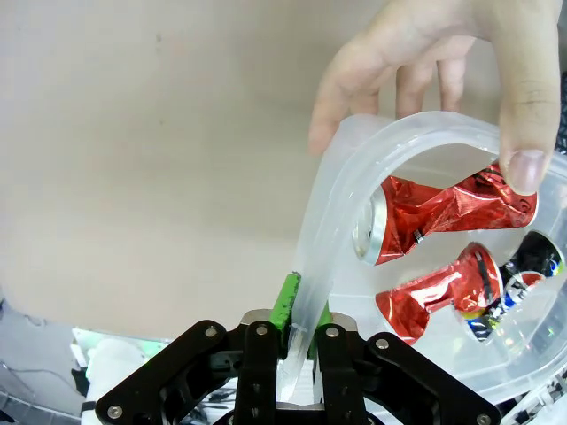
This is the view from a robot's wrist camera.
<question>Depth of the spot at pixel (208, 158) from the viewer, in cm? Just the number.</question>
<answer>34.0</answer>
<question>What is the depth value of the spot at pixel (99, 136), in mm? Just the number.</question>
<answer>312</answer>
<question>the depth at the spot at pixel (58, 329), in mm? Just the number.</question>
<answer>1563</answer>
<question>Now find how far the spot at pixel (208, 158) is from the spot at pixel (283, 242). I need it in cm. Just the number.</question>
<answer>14.0</answer>
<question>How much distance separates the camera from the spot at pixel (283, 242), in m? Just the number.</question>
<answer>0.401</answer>
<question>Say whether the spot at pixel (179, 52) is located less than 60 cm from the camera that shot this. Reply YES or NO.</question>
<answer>YES</answer>
